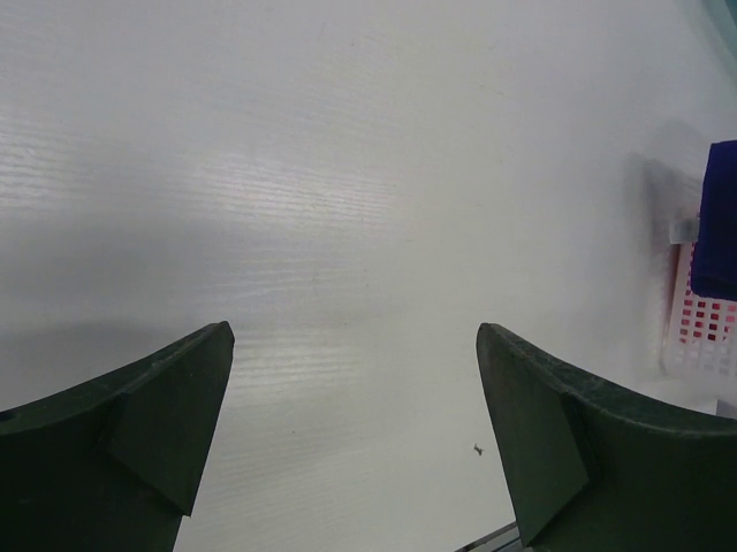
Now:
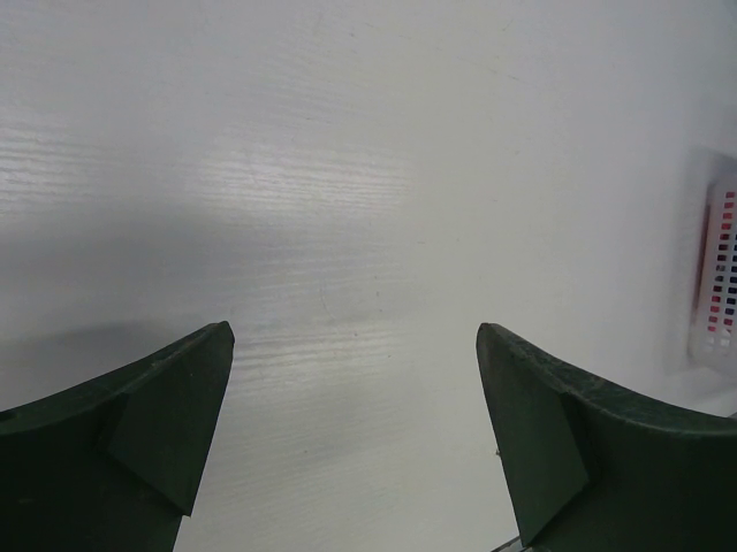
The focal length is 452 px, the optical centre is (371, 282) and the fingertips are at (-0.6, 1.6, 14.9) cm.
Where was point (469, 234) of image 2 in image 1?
[454, 237]
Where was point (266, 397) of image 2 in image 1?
[257, 397]
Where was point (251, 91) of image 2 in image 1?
[256, 90]
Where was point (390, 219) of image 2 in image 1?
[382, 219]
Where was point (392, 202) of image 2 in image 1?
[384, 202]
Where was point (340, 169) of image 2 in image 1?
[336, 167]
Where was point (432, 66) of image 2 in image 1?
[425, 77]
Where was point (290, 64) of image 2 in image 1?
[294, 68]
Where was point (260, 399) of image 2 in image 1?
[251, 400]
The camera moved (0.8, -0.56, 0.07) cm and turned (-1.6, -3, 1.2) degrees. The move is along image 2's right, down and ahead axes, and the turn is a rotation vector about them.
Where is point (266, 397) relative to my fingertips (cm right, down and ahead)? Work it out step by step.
Match in image 1: (257, 397)
Lens distortion: small
Without the rotation = (257, 397) rotated by (1.6, 3, -1.2) degrees = (285, 384)
Parallax in x = 285 - 266 = 19 px
Pixels from centre = 285 - 371 = -86 px
Depth = (focal length × move right - pixels from centre × move ahead) / parallax = (452 × 0.8 - (-86) × 0.07) / 19 = (361.6 - (-6.02)) / 19 = 367.62 / 19 = 19.3 cm
Right of the camera = (x - centre x) × depth / focal length = (266 - 371) × 19.3 / 452 = -4.5 cm
Down from the camera = (y - centre y) × depth / focal length = (397 - 282) × 19.3 / 452 = 4.9 cm
Offset = (right, down, depth) - fingertips = (-4.5, 4.9, 19.3) - (-0.6, 1.6, 14.9) = (-3.9, 3.3, 4.4) cm
Would the fingertips close on that exact spot? no
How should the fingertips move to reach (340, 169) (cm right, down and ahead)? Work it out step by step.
Match in image 1: (336, 167)
Lens distortion: small
Without the rotation = (336, 167) rotated by (1.6, 3, -1.2) degrees = (357, 154)
Parallax in x = 357 - 340 = 17 px
Pixels from centre = 357 - 371 = -14 px
Depth = (focal length × move right - pixels from centre × move ahead) / parallax = (452 × 0.8 - (-14) × 0.07) / 17 = (361.6 - (-0.98)) / 17 = 362.58 / 17 = 21.3 cm
Right of the camera = (x - centre x) × depth / focal length = (340 - 371) × 21.3 / 452 = -1.5 cm
Down from the camera = (y - centre y) × depth / focal length = (169 - 282) × 21.3 / 452 = -5.3 cm
Offset = (right, down, depth) - fingertips = (-1.5, -5.3, 21.3) - (-0.6, 1.6, 14.9) = (-0.9, -6.9, 6.4) cm
Would the fingertips close on that exact spot? no
